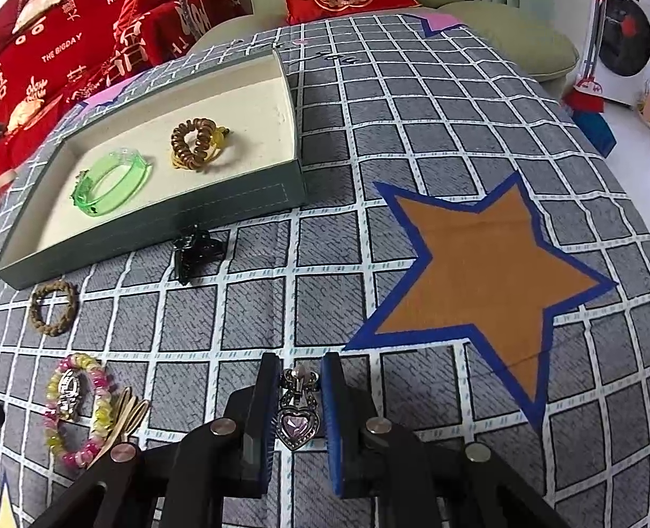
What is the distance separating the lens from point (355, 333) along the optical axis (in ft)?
0.488

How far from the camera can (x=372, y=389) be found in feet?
0.436

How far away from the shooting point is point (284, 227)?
19.0 cm

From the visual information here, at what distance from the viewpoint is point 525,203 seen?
177 millimetres

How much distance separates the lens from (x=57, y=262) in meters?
0.188

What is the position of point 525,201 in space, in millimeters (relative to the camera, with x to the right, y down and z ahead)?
(128, -41, 178)

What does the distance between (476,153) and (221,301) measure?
19.5 cm

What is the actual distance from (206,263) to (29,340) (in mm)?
172

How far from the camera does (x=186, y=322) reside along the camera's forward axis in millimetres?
164

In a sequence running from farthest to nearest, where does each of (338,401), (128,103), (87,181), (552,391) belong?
(128,103), (87,181), (552,391), (338,401)

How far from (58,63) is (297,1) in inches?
52.13

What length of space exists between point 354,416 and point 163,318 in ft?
0.436

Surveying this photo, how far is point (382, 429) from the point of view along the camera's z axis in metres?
0.072

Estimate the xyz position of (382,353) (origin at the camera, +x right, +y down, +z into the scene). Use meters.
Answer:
(0.026, 0.040, 0.141)

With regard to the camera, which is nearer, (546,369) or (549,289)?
(546,369)

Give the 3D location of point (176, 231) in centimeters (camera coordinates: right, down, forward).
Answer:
(-9.3, -2.1, 19.2)

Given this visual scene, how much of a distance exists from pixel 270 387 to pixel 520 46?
81.7 cm

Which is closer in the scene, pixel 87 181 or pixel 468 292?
pixel 468 292

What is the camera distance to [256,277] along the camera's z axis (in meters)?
0.172

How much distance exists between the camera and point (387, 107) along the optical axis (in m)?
0.247

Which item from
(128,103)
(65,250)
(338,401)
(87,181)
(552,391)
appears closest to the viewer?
(338,401)

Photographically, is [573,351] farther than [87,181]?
No

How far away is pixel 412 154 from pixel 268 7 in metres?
1.054
